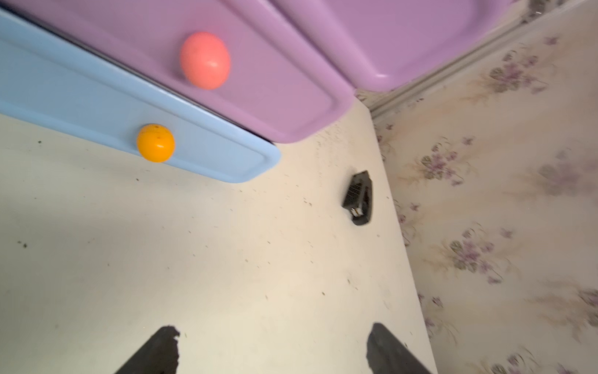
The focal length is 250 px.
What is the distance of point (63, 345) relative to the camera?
0.122 meters

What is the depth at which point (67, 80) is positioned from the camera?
11.5 centimetres

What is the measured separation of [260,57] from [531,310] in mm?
677

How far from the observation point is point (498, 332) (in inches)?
21.24

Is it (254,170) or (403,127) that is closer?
(254,170)

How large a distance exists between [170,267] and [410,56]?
19.6 cm

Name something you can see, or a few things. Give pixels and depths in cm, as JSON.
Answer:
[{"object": "orange knob", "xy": [156, 143], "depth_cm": 14.5}, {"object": "pink knob", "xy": [205, 60], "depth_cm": 9.9}]

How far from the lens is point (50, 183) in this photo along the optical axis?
0.139 m

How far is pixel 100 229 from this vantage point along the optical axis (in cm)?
15.3

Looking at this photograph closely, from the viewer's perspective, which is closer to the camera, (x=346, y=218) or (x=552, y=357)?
(x=346, y=218)

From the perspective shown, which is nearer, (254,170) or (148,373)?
(148,373)

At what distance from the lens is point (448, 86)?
0.696 meters

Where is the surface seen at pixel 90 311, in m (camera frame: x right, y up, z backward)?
(-0.128, -0.071, -0.136)

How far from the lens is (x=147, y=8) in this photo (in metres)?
0.091

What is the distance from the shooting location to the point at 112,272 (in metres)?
0.150

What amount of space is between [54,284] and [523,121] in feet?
2.608

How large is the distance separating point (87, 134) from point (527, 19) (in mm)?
825

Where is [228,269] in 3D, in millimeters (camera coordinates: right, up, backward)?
(-66, -72, -220)
